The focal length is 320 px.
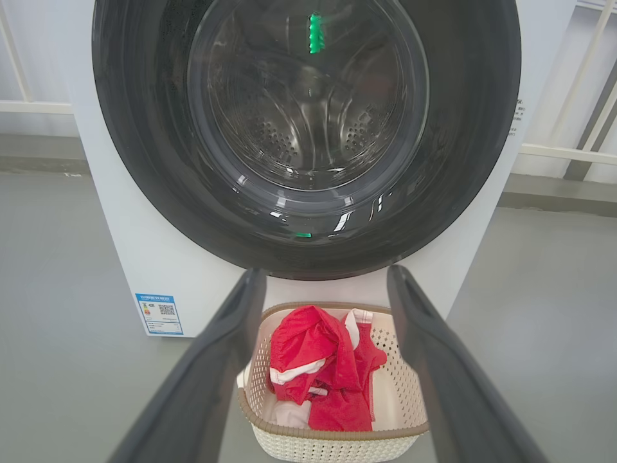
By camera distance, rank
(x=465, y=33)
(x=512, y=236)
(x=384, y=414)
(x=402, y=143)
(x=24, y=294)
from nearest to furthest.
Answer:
(x=465, y=33)
(x=402, y=143)
(x=384, y=414)
(x=24, y=294)
(x=512, y=236)

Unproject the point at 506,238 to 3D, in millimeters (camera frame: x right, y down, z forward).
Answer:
(687, 26, 1049)

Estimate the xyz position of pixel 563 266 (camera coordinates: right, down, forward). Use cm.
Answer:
(79.3, 11.0, 92.5)

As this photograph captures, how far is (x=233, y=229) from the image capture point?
0.457m

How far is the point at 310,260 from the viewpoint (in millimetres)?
476

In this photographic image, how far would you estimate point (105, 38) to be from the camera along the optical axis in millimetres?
327

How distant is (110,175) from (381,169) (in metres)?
0.392

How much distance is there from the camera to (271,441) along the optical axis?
0.408m

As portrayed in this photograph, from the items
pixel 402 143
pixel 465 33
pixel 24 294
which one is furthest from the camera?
pixel 24 294

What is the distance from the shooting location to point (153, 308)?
609mm

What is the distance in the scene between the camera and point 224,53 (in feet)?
1.259

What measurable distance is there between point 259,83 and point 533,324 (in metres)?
0.809

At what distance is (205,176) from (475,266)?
0.818 metres

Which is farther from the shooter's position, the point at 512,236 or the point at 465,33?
the point at 512,236

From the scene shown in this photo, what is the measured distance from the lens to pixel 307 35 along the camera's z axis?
0.362 meters

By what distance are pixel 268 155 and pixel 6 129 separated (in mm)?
1532

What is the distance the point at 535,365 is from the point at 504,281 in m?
0.273

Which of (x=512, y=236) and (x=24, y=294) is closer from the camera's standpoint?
(x=24, y=294)

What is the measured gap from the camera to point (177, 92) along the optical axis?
0.388 metres

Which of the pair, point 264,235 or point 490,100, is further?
point 264,235

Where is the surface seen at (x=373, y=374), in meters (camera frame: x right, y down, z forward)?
(0.117, 0.259, 0.568)

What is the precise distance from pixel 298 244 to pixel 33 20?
1296 millimetres

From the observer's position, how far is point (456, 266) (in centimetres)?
52.7
